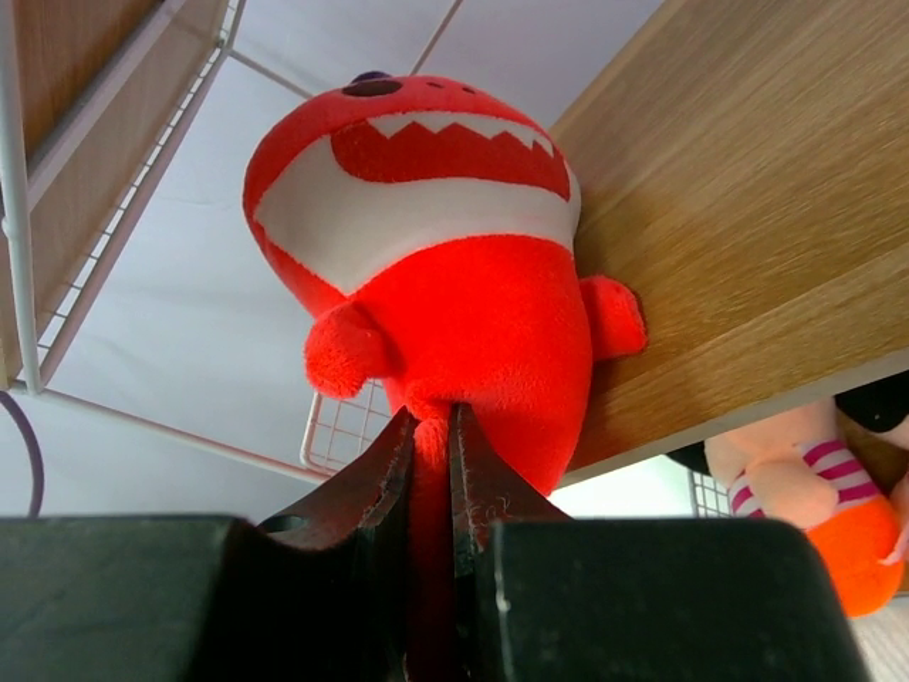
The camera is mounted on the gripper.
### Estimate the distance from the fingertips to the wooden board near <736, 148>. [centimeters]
I'd put it at 11.5 cm.

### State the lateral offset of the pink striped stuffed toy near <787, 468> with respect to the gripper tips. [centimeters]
15.8 cm right or so.

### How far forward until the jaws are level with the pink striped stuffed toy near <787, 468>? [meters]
The pink striped stuffed toy near <787, 468> is 0.040 m ahead.

